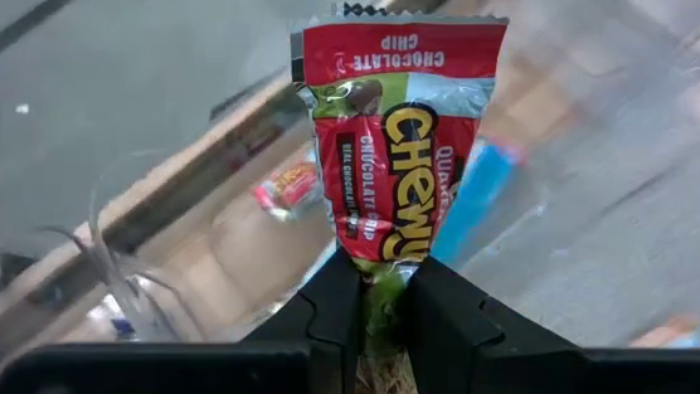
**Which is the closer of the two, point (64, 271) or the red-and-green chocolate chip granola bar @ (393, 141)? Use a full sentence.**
When point (64, 271) and the red-and-green chocolate chip granola bar @ (393, 141) are compared by distance to the camera, the closer is the red-and-green chocolate chip granola bar @ (393, 141).

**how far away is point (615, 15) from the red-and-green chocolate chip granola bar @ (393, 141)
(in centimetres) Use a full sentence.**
The distance separating the red-and-green chocolate chip granola bar @ (393, 141) and point (615, 15) is roughly 34.1 centimetres.

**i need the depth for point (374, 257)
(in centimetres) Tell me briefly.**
Measured from the camera, point (374, 257) is 8.3 centimetres away.

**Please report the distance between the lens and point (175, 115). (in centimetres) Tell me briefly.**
Point (175, 115) sits 116.0 centimetres from the camera.

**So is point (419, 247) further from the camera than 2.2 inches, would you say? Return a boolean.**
true

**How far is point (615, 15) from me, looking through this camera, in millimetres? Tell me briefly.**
Point (615, 15) lies at roughly 321 millimetres from the camera.

